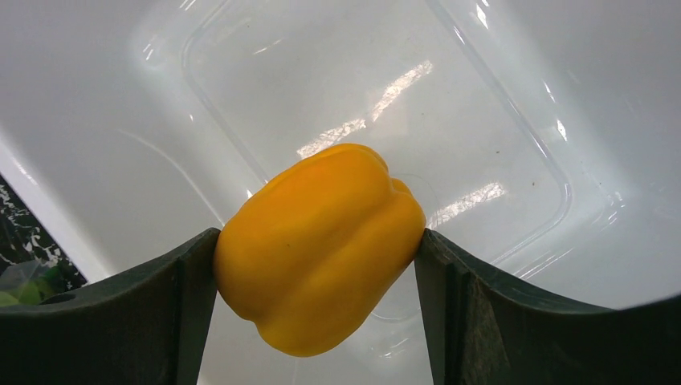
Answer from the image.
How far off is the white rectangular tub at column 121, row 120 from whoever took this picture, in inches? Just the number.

10.1

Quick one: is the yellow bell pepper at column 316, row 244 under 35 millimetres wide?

no

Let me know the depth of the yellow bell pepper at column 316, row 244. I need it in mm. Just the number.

118

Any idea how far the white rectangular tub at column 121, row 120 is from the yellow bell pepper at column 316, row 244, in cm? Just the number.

22.0

